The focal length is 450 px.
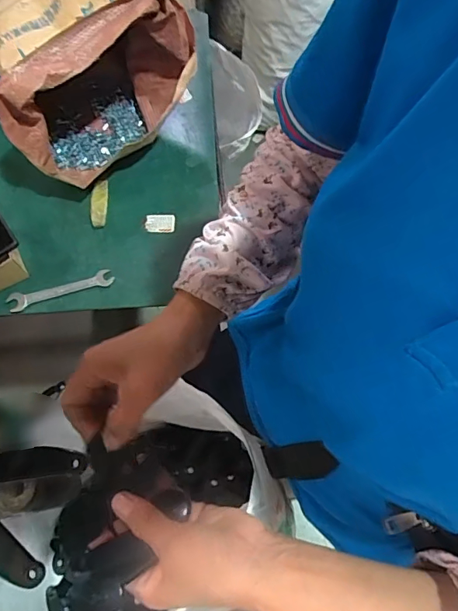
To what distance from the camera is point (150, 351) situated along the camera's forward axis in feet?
1.060

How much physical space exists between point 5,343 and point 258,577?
1.113m

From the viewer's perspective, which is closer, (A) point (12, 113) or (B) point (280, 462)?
(B) point (280, 462)

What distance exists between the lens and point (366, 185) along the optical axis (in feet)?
0.714

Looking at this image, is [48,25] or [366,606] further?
[48,25]

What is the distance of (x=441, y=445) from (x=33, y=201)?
2.012 ft

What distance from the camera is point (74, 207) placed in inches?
25.53

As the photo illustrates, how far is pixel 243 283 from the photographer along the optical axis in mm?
350

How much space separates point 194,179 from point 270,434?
1.323 feet

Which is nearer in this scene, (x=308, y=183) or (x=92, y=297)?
(x=308, y=183)

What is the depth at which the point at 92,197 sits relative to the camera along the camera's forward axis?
64.9 centimetres

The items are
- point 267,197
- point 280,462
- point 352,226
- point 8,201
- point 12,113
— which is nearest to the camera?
point 352,226

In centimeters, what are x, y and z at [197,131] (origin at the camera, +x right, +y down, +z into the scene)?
(-5.0, -27.8, 71.6)

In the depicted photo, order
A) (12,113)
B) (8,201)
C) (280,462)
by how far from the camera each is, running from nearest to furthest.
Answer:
(280,462) < (12,113) < (8,201)

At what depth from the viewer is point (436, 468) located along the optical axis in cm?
23.4

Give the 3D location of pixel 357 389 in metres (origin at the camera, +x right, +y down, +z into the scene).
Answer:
(0.081, 0.053, 0.280)

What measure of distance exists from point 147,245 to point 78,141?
0.688 feet

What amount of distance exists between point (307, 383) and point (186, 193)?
1.362 ft

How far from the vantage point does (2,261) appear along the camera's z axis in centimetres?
54.4

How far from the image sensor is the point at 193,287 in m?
0.337

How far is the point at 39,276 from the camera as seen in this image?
0.591 meters

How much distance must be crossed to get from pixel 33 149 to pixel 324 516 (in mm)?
556

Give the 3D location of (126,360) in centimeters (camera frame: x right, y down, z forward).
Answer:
(-7.5, 4.0, 32.4)
